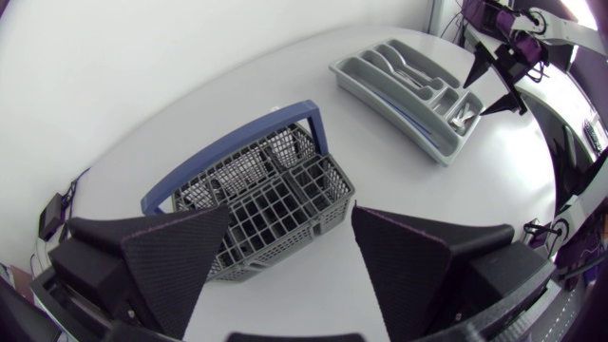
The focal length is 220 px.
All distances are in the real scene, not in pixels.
Input: Straight-line distance, the point at [397, 34] to the point at [341, 180]? Use a full sentence.
Output: Measured in 3D, the distance from the point at [397, 34] to the point at [341, 180] is 73.8 centimetres.
Input: Straight-line distance, the point at [324, 180] to the point at [360, 100]? Use a full sentence.
Output: Measured in 3D, the distance from the point at [324, 180] to the point at [360, 100] is 29.9 centimetres.
Input: Straight-line distance, the point at [436, 168] to the point at [465, 94]? Use a full sentence.
Output: Measured in 3D, the distance from the point at [436, 168] to the point at [465, 94] is 24.4 centimetres.
Input: How far does the camera sit from the point at [324, 180]? Use a full sentence.
Output: The range from the camera to the point at [324, 180] is 26.3 centimetres.
Input: Which is nearer to us in this shot, the point at [397, 34] or the point at [465, 94]? Use a full sentence.
Output: In the depth comparison of the point at [397, 34] and the point at [465, 94], the closer one is the point at [465, 94].
